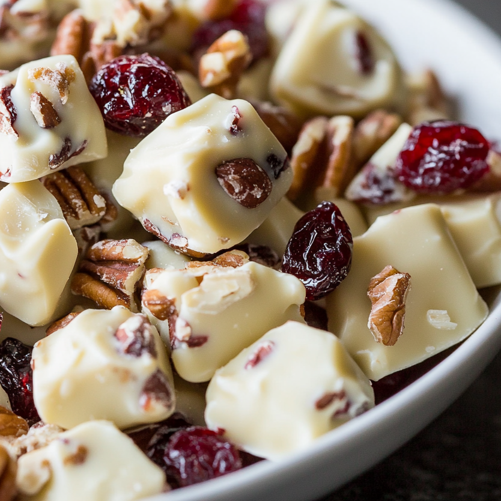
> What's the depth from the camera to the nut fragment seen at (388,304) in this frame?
Roughly 15.5 cm
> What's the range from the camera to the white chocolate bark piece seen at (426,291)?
Roughly 16.3 cm
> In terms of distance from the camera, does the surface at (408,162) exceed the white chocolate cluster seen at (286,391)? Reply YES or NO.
YES
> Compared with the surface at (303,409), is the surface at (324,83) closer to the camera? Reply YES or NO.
NO
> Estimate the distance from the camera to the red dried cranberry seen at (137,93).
Roughly 16.3 cm
